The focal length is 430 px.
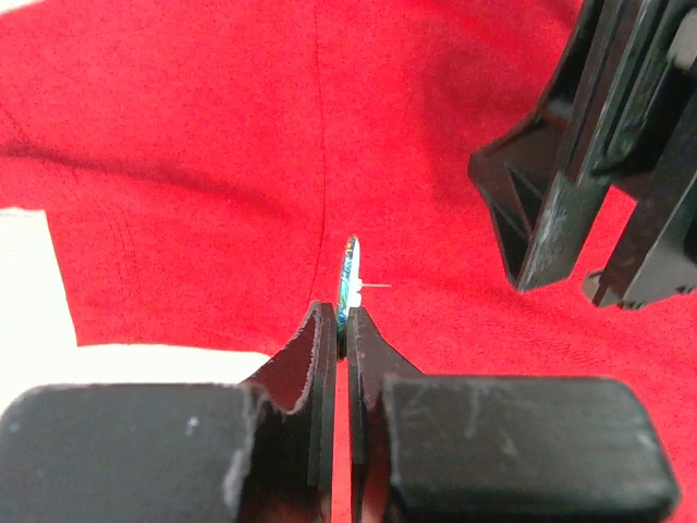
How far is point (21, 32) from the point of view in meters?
0.178

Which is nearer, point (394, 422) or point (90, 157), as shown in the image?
point (394, 422)

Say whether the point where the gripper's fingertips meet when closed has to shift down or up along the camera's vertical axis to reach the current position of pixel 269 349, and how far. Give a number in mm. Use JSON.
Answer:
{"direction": "down", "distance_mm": 24}

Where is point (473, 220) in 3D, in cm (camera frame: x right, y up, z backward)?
(6.5, 2.3, -22.4)

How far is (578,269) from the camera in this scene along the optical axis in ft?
0.783

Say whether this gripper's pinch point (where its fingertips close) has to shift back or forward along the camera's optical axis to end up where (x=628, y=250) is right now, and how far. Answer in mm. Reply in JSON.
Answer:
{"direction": "back", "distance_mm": 28}

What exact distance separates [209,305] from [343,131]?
0.346 feet

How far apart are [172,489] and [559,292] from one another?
0.245 m

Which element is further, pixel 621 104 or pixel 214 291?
pixel 214 291

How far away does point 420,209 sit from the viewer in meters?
0.218

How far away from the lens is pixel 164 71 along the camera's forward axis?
0.621 ft

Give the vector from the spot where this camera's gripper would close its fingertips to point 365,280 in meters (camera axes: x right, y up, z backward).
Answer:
(0.011, 0.010, -0.068)

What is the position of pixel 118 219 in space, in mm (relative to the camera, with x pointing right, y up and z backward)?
(-105, 20, -192)

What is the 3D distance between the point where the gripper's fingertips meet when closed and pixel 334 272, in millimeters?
66

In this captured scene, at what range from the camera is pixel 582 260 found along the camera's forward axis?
23.8 centimetres

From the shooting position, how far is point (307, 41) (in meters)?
0.197

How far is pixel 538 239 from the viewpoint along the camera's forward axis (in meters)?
0.138

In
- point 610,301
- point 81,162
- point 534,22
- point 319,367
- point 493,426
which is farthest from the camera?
point 534,22

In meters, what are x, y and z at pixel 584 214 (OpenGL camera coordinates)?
(0.074, 0.016, -0.133)

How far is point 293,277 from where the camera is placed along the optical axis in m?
0.209

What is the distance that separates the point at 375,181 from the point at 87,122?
0.132 metres

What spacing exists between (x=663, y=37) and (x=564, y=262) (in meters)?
0.075

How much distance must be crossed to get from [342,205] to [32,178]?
0.422 feet

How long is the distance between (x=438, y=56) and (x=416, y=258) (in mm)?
100

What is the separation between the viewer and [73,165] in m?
0.183

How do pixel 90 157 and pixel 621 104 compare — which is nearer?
pixel 621 104

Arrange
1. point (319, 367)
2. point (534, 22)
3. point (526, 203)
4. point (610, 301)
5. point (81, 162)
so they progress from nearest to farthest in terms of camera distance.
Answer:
1. point (319, 367)
2. point (610, 301)
3. point (526, 203)
4. point (81, 162)
5. point (534, 22)
